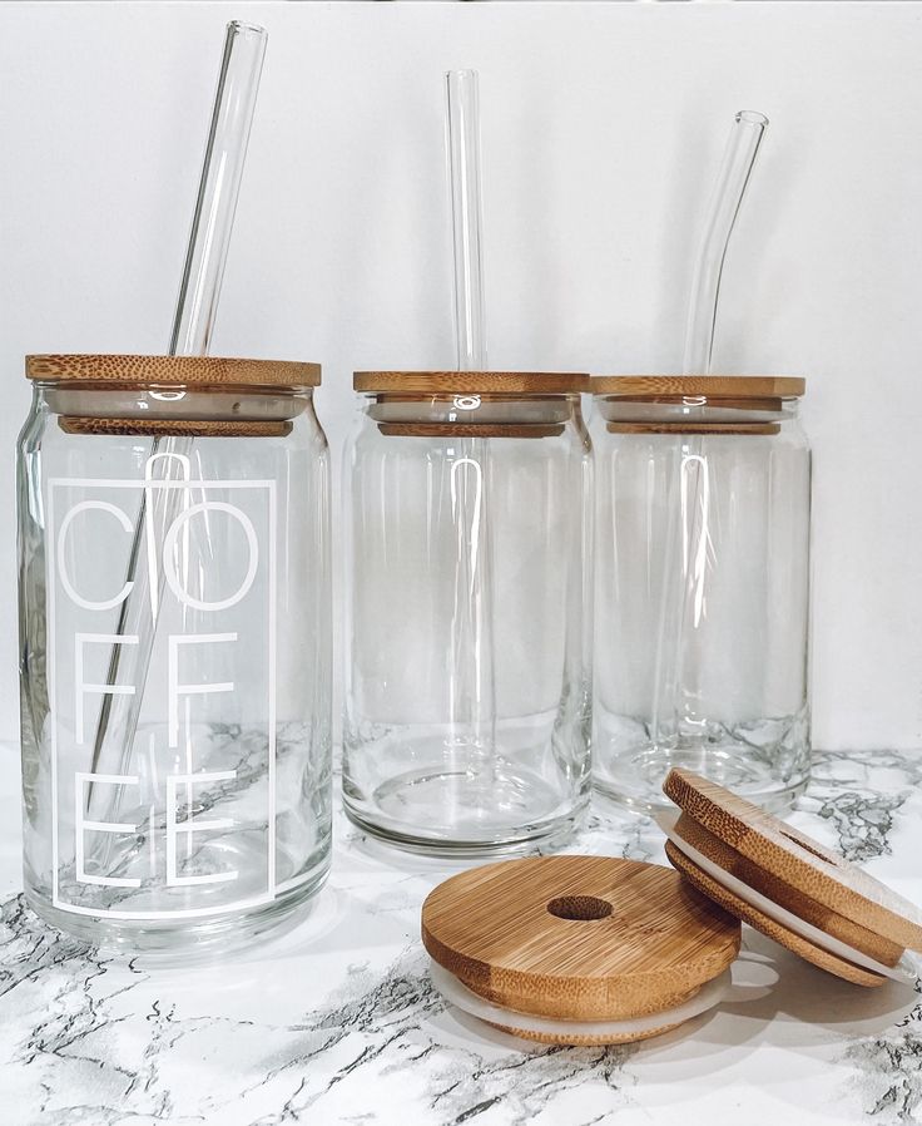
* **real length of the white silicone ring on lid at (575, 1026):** 61 mm
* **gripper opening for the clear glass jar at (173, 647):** 75 mm
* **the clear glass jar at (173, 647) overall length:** 144 mm
